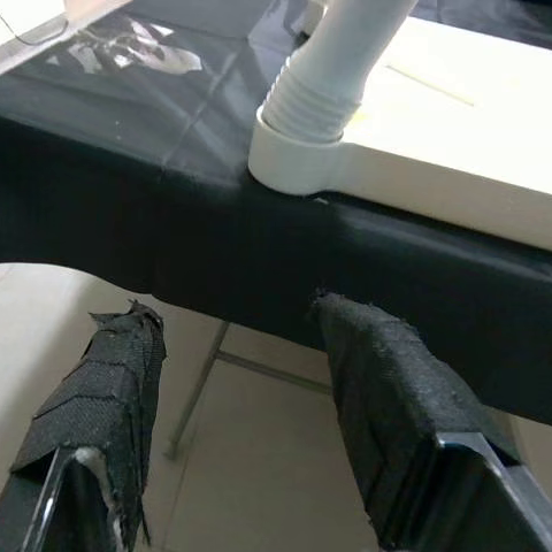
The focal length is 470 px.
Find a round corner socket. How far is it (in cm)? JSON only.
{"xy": [290, 166], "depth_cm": 24.4}
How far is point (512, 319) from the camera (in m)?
0.25
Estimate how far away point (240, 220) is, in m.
0.25
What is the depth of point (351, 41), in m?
0.21
